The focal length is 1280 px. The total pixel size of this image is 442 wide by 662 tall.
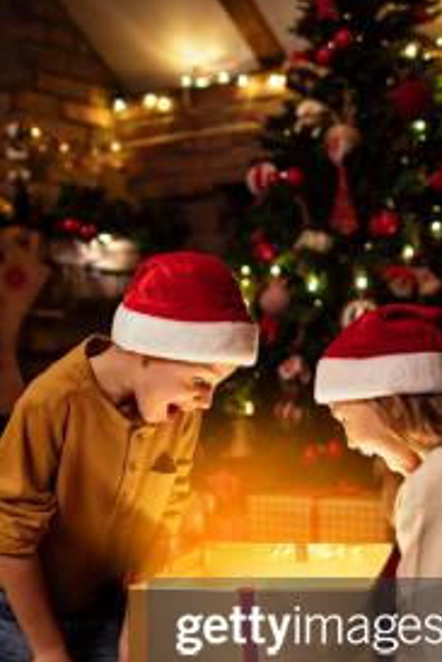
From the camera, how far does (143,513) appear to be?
2.22 metres

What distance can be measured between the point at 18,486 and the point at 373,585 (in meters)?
0.59

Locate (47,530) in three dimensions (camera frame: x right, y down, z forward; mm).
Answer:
(-282, 323, 2079)

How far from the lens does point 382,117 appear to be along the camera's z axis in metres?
4.34

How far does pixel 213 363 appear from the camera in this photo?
2049 millimetres

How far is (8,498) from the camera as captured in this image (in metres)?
2.05

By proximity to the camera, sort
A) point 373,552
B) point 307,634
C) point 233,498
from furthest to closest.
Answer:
point 233,498 → point 373,552 → point 307,634

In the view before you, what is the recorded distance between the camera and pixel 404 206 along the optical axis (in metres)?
4.27

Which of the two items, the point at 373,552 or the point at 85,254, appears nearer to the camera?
the point at 373,552

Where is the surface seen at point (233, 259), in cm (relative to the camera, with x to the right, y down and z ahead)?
(4, -25, 458)

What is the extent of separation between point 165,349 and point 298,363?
6.82ft

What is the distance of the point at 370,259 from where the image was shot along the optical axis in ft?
13.6

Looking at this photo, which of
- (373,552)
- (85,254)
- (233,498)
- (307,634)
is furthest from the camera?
(85,254)

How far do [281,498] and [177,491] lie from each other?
1784 mm

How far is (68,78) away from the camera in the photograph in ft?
18.3

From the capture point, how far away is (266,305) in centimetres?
416

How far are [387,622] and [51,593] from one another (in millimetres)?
661

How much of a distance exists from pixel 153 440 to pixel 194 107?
3.62 metres

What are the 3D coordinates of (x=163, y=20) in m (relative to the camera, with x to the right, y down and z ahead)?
(-0.24, -1.28, 5.43)

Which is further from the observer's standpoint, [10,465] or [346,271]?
[346,271]

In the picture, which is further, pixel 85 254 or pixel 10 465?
pixel 85 254

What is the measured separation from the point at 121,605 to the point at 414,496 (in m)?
0.71

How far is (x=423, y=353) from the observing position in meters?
2.01
